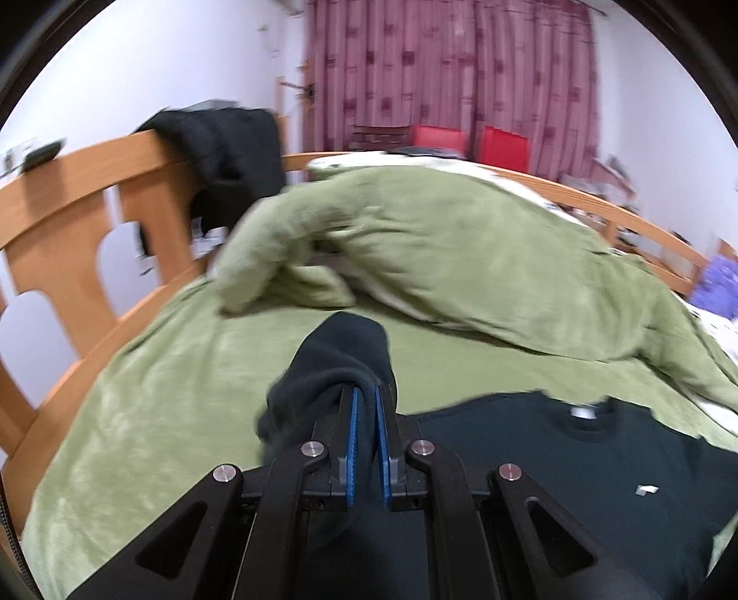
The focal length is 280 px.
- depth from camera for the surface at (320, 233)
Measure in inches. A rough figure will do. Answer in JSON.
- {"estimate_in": 18}
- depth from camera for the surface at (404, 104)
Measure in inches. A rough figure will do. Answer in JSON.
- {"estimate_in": 62}
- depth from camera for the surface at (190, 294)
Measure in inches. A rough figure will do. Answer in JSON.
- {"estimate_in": 22}
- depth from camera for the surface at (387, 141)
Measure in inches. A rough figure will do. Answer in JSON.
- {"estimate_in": 68}
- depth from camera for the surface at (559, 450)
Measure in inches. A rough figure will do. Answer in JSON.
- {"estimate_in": 11}
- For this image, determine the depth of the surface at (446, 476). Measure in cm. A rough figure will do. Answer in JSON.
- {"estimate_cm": 6}
